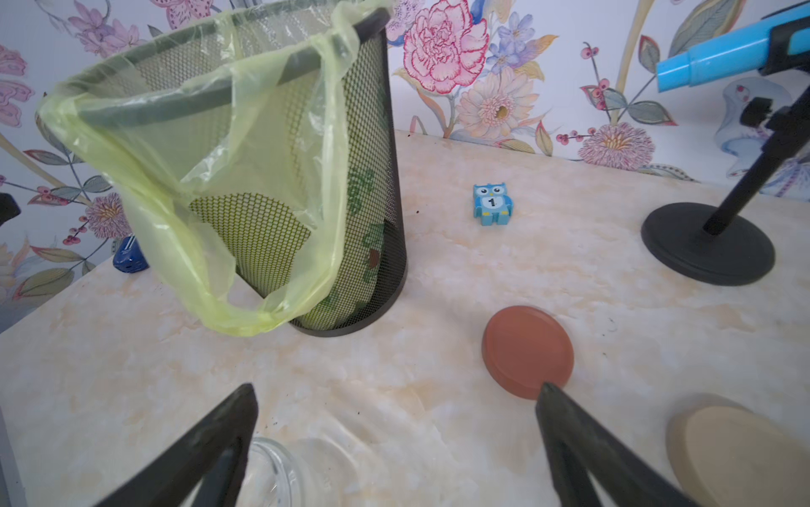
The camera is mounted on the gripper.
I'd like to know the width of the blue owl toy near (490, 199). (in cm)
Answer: Around 6 centimeters.
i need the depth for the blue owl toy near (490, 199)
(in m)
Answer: Around 0.42 meters.
